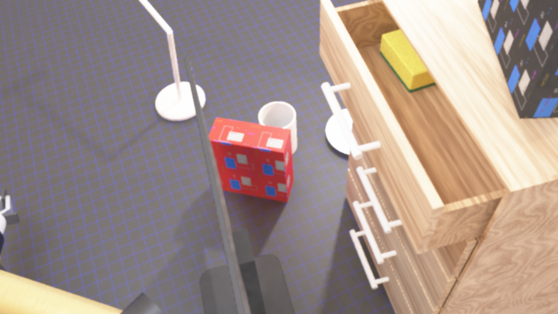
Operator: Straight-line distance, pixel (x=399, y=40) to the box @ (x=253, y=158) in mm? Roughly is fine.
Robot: 418 millimeters
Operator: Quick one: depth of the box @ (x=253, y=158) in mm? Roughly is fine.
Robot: 1048 millimeters
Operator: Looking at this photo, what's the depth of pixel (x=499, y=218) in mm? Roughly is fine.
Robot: 548 millimeters
